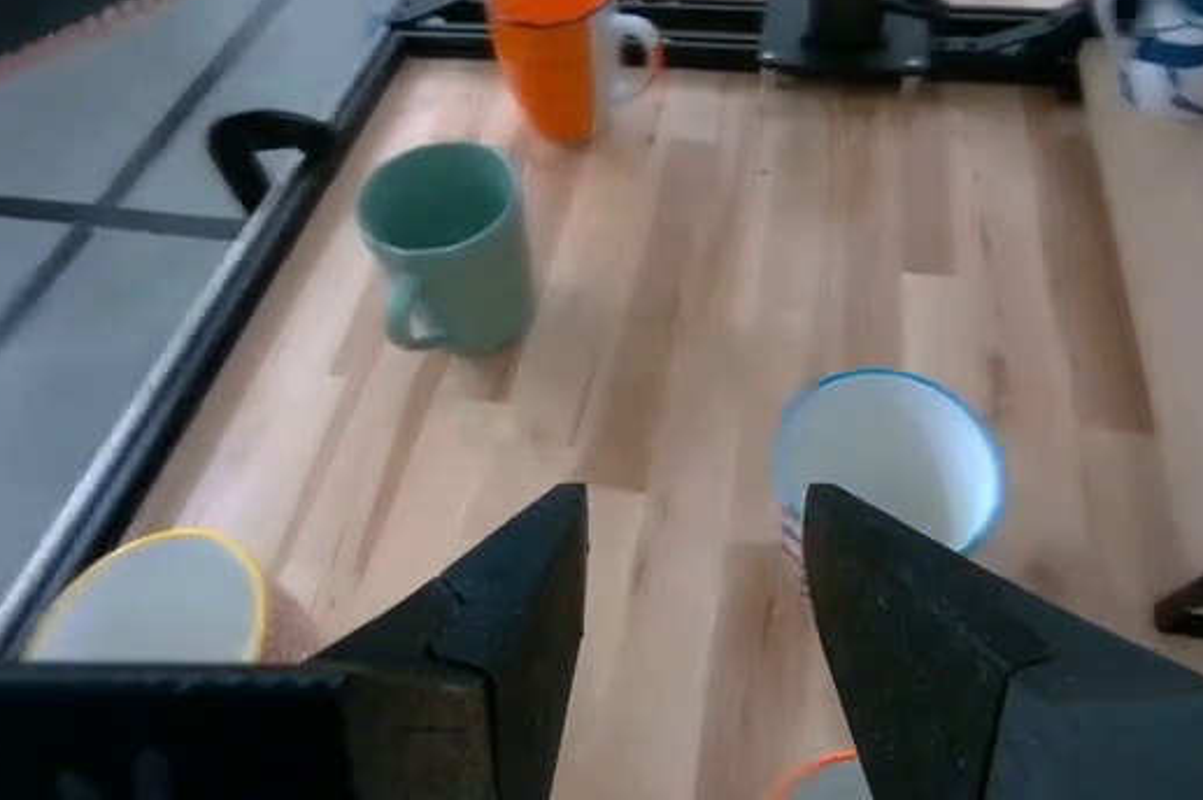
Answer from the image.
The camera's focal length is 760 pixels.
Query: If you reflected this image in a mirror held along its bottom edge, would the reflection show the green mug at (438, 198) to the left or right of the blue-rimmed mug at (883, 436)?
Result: left
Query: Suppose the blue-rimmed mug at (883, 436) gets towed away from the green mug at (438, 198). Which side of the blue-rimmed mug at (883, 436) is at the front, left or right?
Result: right
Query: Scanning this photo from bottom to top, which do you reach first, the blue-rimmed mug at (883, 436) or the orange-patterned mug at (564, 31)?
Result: the blue-rimmed mug
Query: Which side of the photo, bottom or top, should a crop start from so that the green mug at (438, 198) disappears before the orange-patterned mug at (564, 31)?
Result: bottom
